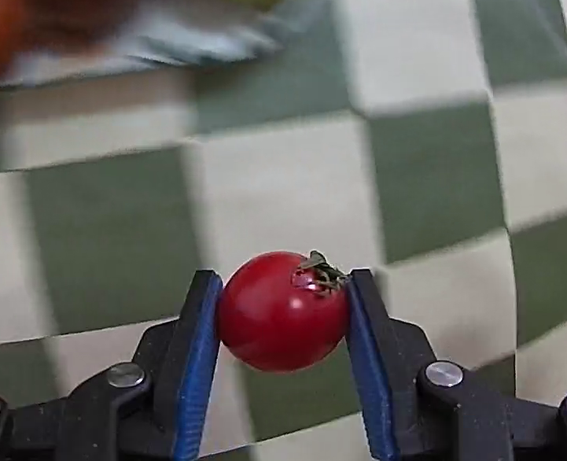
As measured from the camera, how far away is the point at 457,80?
232mm

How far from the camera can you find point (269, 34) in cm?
18.5

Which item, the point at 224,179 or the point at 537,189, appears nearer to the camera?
the point at 224,179

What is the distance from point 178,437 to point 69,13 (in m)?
0.14

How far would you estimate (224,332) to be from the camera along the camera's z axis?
11.9cm

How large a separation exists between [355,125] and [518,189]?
10.7 cm

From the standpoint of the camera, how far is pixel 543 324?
0.27 m

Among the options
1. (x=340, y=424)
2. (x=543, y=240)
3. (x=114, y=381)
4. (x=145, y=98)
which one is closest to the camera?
(x=114, y=381)

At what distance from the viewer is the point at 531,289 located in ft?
0.85

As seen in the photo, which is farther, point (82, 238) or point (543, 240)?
point (543, 240)

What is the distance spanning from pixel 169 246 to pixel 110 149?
4.9 centimetres

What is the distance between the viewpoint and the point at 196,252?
0.21 meters

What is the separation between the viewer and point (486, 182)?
0.24 m

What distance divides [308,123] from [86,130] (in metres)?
0.10

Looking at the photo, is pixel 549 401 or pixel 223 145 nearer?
pixel 223 145

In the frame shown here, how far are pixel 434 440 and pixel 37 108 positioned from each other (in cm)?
19.1

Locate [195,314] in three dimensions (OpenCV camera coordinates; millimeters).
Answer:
(-19, 19, 105)

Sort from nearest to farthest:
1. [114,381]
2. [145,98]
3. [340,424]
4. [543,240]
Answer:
[114,381]
[145,98]
[340,424]
[543,240]

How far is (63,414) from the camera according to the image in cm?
6.9

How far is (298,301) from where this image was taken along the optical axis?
114mm

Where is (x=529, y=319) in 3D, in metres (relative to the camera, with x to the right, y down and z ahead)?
(0.147, 0.058, 0.262)

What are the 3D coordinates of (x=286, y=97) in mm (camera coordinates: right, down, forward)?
(1, -60, 210)

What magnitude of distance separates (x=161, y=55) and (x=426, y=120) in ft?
0.43
